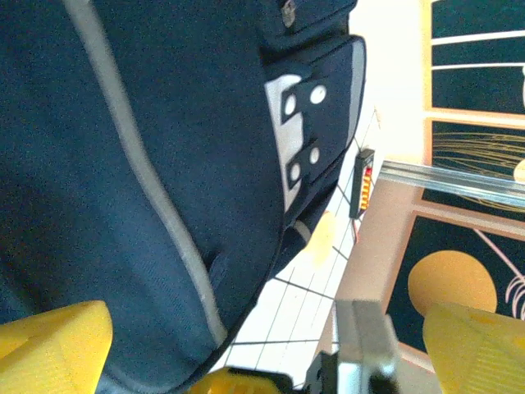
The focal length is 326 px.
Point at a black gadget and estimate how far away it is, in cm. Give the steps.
Location: (361, 181)
Edges: (358, 217), (365, 149)
Size in the image = √((365 − 358)² + (217 − 149)²) = 68 px
True size ≈ 14.9 cm
Depth = focal length × true size / size in the image = 326 × 14.9 / 68 = 71.4 cm
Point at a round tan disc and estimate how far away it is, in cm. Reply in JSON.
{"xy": [321, 234], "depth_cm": 51.1}
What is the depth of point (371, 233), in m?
0.849
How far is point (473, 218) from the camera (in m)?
0.773
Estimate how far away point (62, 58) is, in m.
0.104
